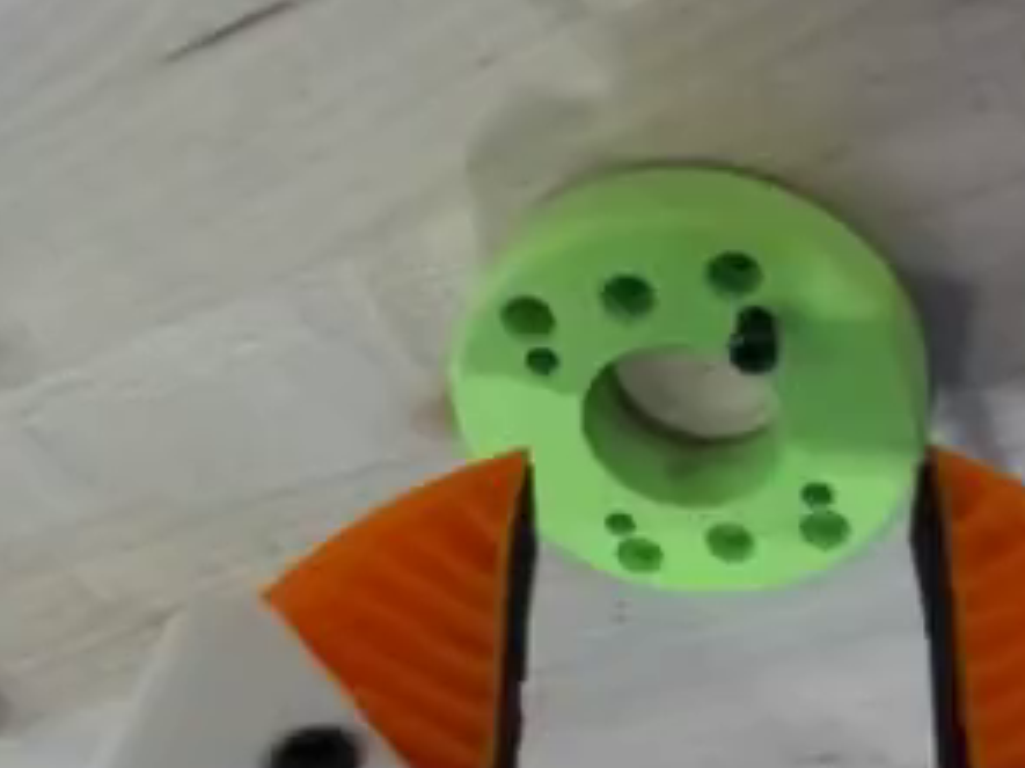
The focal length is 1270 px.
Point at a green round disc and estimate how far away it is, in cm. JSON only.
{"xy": [668, 258], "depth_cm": 21.1}
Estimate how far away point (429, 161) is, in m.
0.230
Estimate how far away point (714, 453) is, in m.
0.256
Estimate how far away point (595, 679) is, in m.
0.312
